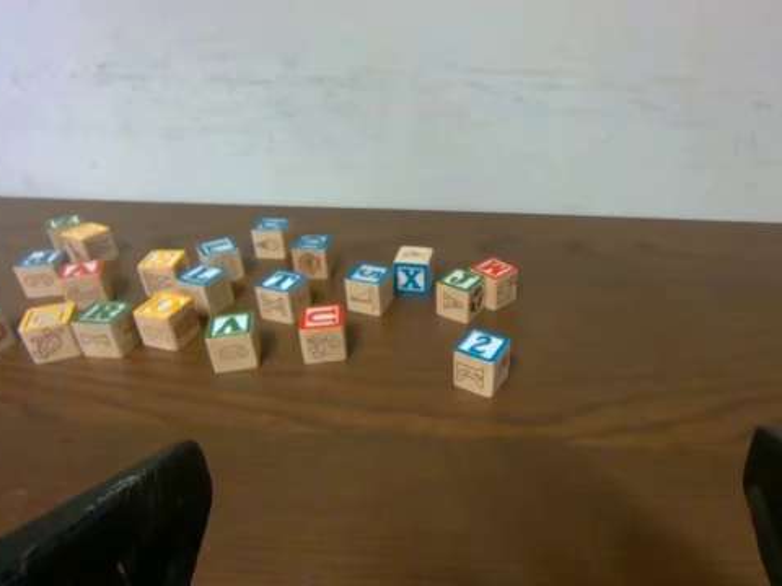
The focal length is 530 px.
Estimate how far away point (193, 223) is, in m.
0.580
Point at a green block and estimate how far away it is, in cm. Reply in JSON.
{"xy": [230, 324], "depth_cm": 36.6}
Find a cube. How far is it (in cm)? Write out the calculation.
Position in the image: (483, 349)
Edge pixels: (471, 392), (491, 333)
Apparent size = sqrt((491 - 471)^2 + (392 - 333)^2) = 62 px
True size: about 4.1 cm
Depth = focal length * true size / apparent size = 530 * 4.1 / 62 = 35.0 cm
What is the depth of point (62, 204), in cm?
61.8
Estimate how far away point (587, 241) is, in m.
0.561
